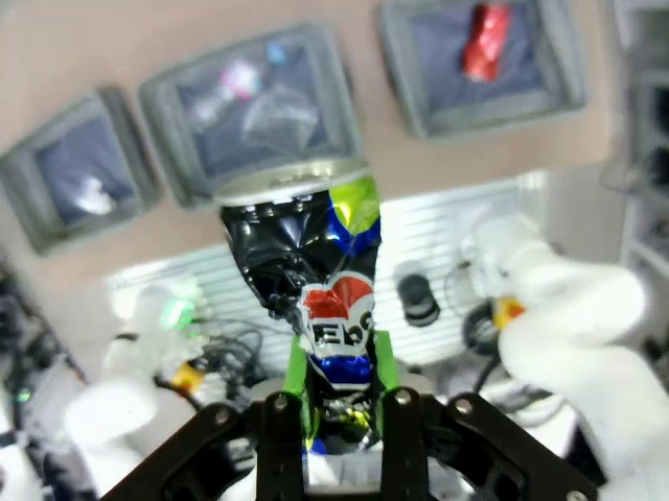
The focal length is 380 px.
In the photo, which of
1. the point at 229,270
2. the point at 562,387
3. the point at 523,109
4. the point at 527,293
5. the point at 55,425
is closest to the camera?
the point at 562,387

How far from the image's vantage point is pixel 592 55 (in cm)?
49.5

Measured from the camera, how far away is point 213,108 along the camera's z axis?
0.497m

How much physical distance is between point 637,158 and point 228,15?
1.854 meters

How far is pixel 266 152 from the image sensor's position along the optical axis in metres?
0.579

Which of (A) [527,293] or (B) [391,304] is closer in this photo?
(A) [527,293]

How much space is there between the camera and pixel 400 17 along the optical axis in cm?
48.1

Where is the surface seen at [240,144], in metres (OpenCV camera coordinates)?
(-0.144, -0.182, 0.572)

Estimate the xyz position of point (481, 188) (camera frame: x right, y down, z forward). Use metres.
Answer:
(0.316, -0.153, 0.767)

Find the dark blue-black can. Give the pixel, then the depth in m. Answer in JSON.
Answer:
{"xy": [315, 273], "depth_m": 0.105}

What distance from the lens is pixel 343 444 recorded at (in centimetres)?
13.0

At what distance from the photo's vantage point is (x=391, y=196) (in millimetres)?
624

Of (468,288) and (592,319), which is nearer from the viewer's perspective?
(592,319)

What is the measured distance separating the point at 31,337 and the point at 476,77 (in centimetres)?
253.7

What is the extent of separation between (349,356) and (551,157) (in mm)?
644

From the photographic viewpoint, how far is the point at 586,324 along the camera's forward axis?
1.500 ft

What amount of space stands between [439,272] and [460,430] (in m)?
0.795

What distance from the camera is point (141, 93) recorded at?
0.463 m
